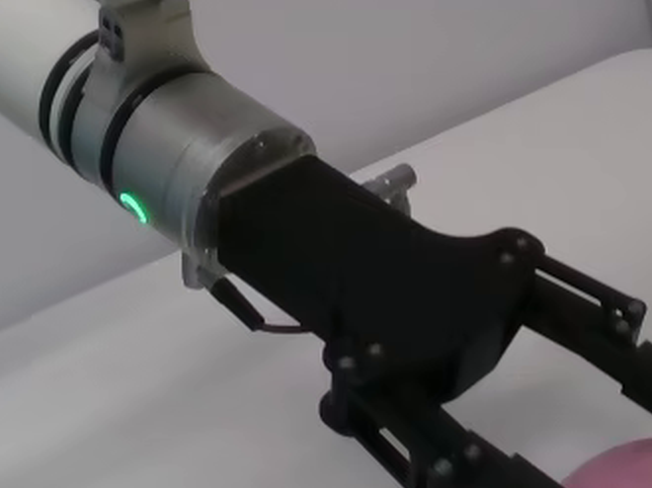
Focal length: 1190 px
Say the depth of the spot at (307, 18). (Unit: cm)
In this image, the depth of the spot at (307, 18) is roughly 82.5 centimetres.
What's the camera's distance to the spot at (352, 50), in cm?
From the lens, the spot at (352, 50) is about 84.1 centimetres away.
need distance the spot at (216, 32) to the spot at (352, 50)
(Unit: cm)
A straight line from the spot at (216, 32) to the spot at (352, 50) would be 9.7 centimetres long.
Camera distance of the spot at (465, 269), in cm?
From the viewpoint of this photo, the spot at (465, 269) is 35.0 centimetres away.
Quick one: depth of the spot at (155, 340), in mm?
From the viewpoint of this photo, the spot at (155, 340) is 705 millimetres away.
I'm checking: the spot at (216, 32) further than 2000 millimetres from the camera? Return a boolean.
False
